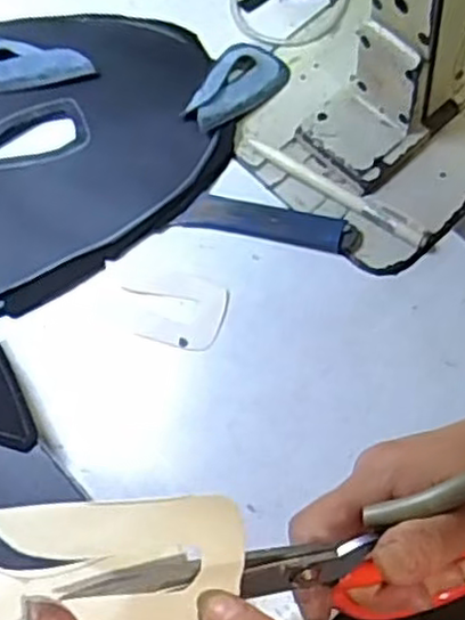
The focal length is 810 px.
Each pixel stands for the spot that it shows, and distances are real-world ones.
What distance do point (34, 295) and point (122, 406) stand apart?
0.302 feet

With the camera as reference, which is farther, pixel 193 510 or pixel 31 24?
pixel 31 24

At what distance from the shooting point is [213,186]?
523 mm

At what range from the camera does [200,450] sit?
458mm

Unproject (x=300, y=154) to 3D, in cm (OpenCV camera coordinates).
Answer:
(4.4, -9.8, 52.2)

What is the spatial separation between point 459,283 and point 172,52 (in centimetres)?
24.7

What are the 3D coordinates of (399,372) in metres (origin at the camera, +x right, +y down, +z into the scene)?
(0.097, 0.036, 0.462)

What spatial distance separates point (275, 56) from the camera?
0.55m

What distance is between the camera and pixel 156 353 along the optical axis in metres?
0.49

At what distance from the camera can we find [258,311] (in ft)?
1.60

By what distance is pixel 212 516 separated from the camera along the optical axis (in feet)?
0.84

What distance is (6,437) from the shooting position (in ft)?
1.47

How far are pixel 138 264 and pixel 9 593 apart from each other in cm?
28.5

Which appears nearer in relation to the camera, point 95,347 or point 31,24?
point 95,347

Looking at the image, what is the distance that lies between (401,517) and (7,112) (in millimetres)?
404

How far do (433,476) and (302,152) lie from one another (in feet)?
0.94

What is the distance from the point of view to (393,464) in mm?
296

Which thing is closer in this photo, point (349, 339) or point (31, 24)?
point (349, 339)

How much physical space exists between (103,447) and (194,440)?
0.05m

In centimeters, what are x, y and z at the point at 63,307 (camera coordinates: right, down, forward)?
(-10.0, 0.0, 50.5)

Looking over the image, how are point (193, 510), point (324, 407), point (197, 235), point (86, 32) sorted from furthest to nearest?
point (86, 32) → point (197, 235) → point (324, 407) → point (193, 510)

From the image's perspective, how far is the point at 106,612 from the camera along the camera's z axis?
251mm

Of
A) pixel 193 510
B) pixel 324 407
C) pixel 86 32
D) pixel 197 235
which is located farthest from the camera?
pixel 86 32
